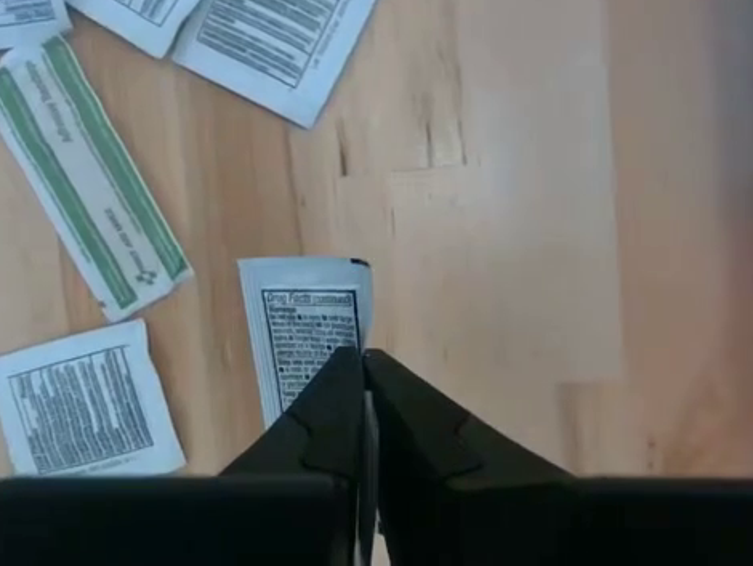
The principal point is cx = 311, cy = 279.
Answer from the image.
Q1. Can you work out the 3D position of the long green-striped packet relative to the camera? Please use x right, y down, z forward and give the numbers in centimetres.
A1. -8.4, -5.5, 16.2

